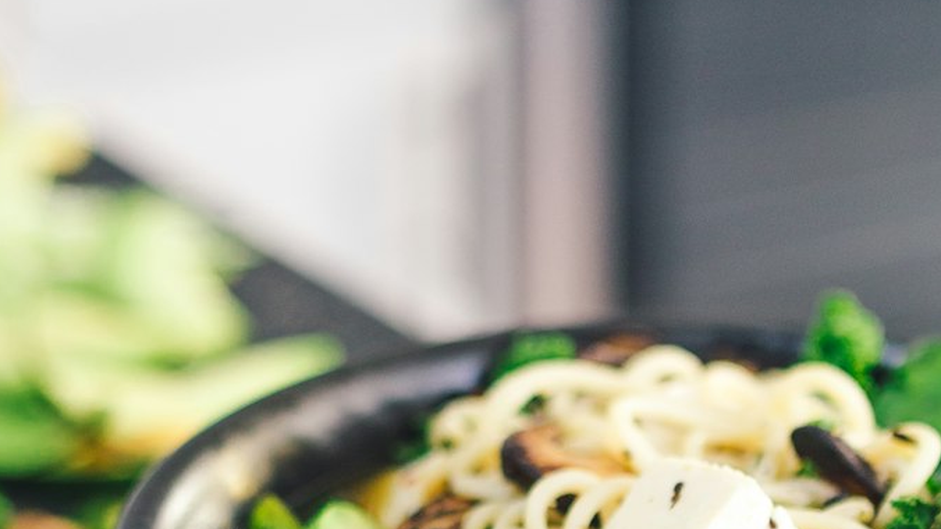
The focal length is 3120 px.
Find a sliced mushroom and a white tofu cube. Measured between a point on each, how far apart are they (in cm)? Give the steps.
Sliced mushroom: pixel (547, 457), depth: about 65.1 cm
White tofu cube: pixel (709, 528), depth: about 59.1 cm
Gap in the image plane: about 3.1 cm
Depth gap = 65.1 - 59.1 = 6.0 cm
Total distance = sqrt(gap in the image plane^2 + depth gap^2) = sqrt(3.1^2 + 6.0^2) = 6.8 cm
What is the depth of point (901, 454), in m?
0.649
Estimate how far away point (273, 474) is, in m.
0.684
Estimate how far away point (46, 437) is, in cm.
92.0
